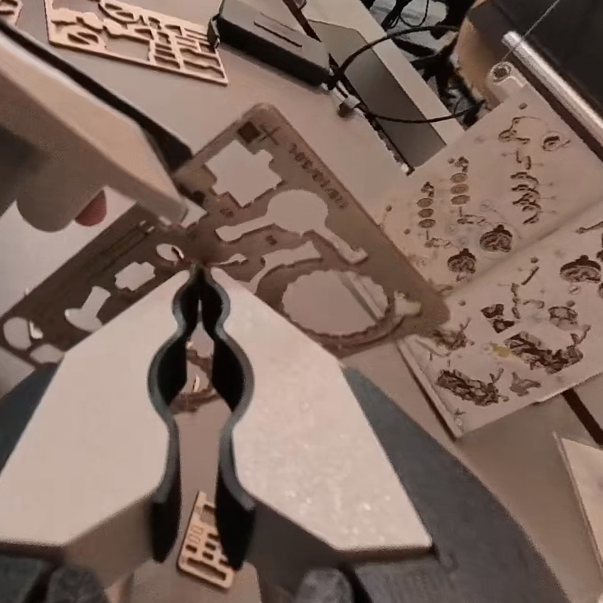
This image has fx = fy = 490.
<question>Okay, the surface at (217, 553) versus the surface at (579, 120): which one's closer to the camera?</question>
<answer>surface at (217, 553)</answer>
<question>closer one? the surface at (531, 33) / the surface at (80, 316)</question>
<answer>surface at (80, 316)</answer>
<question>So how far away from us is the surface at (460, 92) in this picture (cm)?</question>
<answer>234.8</answer>
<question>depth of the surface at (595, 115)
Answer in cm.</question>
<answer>37.1</answer>
